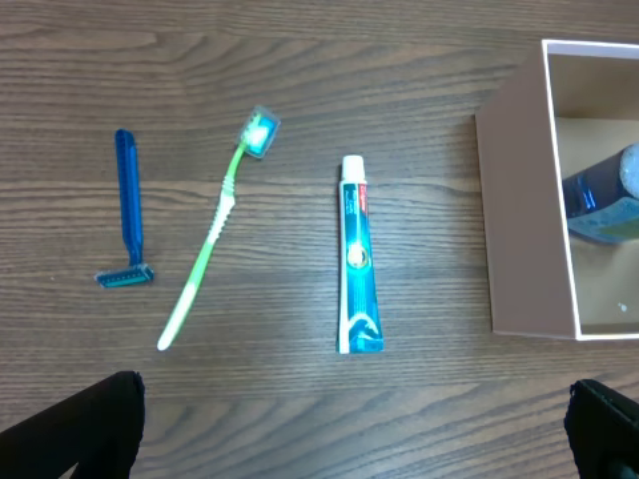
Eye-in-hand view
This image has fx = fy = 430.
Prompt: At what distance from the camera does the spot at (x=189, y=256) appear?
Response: 32.1 centimetres.

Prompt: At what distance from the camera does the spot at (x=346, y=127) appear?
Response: 34.7 centimetres.

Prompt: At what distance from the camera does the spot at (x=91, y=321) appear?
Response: 30.9 centimetres.

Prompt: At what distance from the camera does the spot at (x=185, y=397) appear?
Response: 30.4 centimetres.

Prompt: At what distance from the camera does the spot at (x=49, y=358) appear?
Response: 30.3 centimetres.

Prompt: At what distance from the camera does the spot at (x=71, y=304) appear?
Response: 31.0 centimetres.

